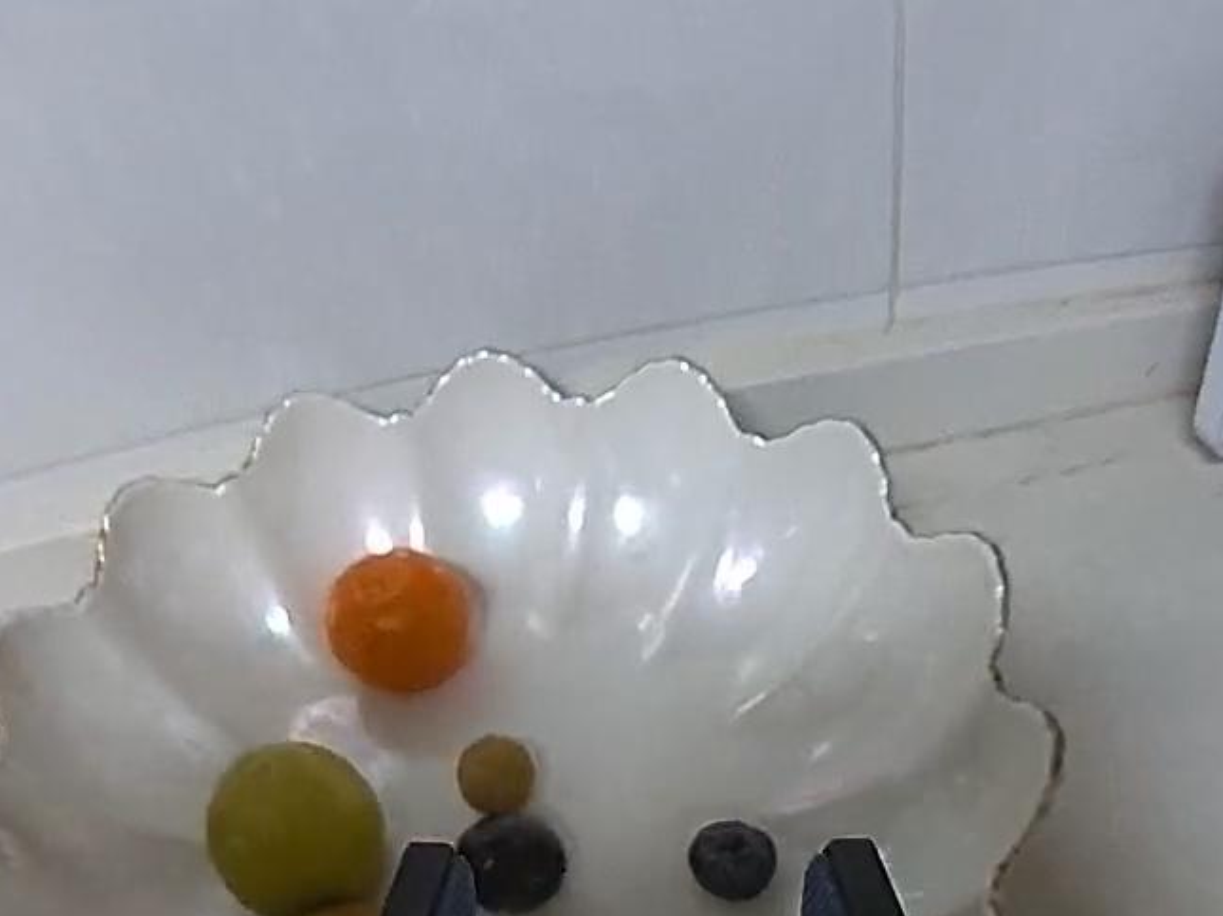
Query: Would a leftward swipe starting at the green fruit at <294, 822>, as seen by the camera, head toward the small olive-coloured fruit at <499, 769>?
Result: no
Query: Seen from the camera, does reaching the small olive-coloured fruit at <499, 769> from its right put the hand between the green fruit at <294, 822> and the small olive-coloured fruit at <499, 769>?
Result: no
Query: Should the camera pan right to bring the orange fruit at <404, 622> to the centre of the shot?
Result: no
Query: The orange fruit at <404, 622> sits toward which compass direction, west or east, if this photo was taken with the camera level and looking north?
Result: west
